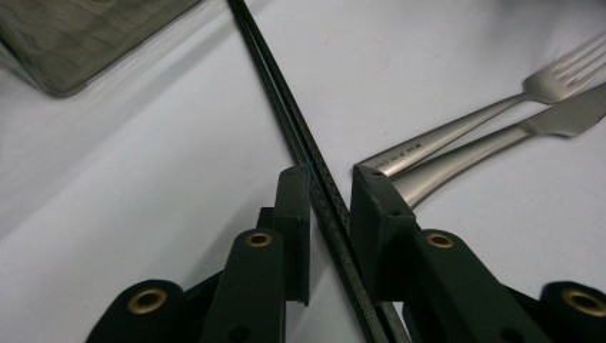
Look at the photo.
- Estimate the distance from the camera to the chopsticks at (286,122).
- 152mm from the camera.
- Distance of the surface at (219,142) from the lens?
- 144mm.
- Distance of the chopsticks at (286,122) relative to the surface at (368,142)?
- I'd say 42mm.
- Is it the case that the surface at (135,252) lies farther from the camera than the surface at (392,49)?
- no
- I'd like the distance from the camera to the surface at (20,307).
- It's 103mm away.
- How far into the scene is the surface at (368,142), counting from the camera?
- 155mm from the camera.
